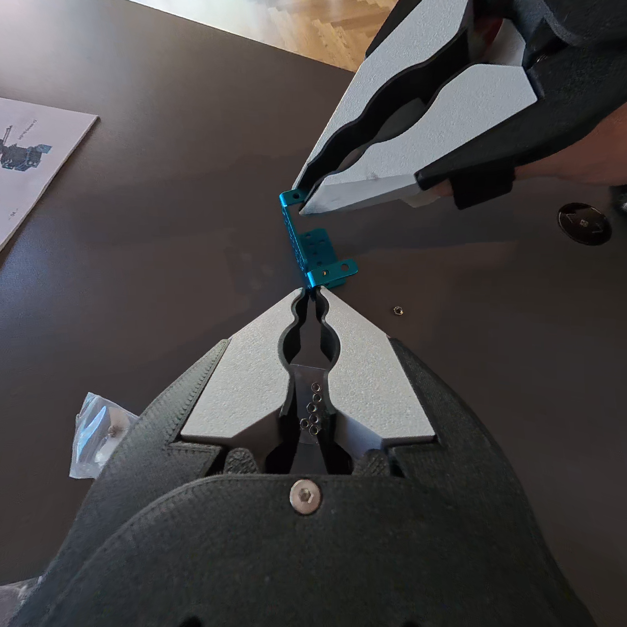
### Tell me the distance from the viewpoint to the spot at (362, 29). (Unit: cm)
204

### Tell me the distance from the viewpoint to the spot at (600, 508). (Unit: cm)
13

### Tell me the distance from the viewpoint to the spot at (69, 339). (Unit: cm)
16

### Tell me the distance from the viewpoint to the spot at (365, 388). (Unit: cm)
8

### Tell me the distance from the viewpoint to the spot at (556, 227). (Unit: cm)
18

